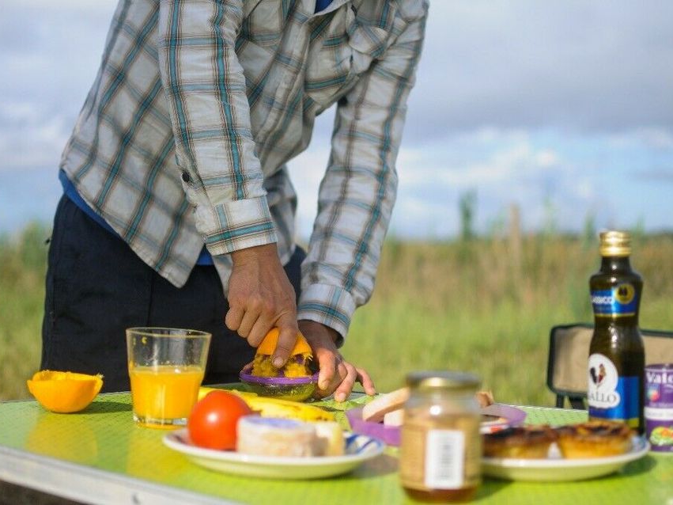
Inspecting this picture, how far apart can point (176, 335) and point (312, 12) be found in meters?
1.02

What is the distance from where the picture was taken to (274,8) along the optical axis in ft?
7.33

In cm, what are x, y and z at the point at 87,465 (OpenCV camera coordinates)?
(-35, 30, 131)

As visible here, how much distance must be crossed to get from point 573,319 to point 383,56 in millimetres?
3733

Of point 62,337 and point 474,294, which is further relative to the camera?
point 474,294

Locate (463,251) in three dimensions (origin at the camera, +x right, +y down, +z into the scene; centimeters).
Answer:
(98, -1, 719)

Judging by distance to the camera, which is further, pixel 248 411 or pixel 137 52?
pixel 137 52

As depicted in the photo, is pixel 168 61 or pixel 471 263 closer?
pixel 168 61

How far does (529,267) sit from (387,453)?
5623mm

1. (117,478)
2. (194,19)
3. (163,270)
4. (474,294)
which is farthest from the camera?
(474,294)

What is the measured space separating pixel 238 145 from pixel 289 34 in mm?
486

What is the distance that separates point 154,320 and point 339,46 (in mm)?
852

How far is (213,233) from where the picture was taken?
1.97 metres

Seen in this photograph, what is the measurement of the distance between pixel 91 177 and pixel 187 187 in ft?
1.42

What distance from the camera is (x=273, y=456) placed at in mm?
1221

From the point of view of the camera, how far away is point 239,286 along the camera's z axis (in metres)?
1.93

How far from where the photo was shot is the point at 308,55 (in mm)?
2420

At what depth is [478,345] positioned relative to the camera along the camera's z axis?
599 centimetres

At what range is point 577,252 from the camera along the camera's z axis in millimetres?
6549

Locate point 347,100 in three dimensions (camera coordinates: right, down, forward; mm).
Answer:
(31, -424, 2623)

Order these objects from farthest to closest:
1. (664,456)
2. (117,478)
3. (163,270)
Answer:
1. (163,270)
2. (664,456)
3. (117,478)

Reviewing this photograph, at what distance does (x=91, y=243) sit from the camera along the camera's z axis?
2384 millimetres

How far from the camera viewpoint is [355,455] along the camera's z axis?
125 centimetres
